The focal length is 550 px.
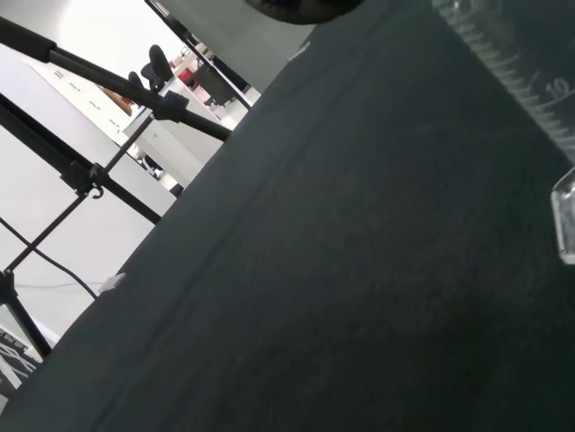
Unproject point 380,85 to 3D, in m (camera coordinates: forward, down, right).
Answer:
(0.406, -0.097, 0.067)

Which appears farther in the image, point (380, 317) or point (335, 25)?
point (335, 25)

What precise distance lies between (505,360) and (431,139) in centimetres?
15.2

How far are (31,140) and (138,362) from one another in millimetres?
543

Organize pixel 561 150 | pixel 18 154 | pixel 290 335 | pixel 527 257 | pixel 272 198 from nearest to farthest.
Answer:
pixel 527 257
pixel 561 150
pixel 290 335
pixel 272 198
pixel 18 154

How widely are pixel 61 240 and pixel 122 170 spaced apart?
49.3 cm

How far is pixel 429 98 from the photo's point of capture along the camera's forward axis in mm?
322

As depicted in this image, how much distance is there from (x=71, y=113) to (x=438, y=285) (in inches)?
109.80

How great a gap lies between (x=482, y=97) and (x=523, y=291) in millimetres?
139

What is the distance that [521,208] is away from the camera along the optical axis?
7.48 inches

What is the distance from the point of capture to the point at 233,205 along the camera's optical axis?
461 millimetres

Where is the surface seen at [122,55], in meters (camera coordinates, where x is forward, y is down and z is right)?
(6.520, -1.906, -1.972)

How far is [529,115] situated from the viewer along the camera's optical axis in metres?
0.230

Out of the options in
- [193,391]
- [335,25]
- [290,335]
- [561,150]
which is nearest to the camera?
[561,150]

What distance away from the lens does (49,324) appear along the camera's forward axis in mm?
2567

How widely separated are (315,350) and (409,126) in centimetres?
15.3

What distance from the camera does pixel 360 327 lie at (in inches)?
8.15

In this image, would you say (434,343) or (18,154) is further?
(18,154)

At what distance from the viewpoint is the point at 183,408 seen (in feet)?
0.862

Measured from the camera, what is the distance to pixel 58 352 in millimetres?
522

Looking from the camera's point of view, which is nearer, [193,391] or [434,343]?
[434,343]

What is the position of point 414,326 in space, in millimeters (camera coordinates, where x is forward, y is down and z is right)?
(185, 37, 42)

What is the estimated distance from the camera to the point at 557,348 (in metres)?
0.140
